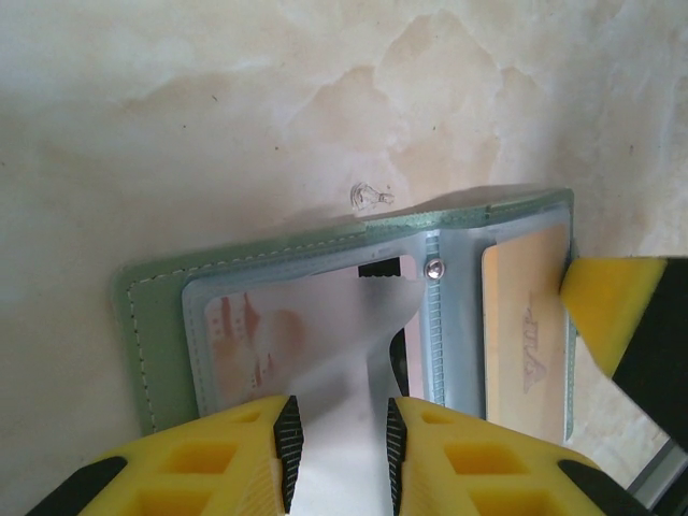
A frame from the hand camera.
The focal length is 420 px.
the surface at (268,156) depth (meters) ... 0.092
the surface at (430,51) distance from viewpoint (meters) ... 0.113
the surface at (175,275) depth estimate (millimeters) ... 84
